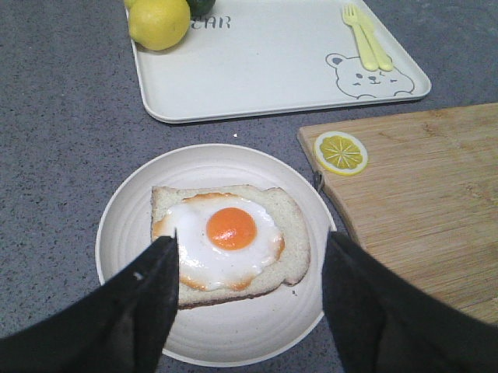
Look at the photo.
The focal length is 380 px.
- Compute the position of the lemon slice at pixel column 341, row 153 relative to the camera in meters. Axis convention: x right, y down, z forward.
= (0.096, -0.016, 0.399)
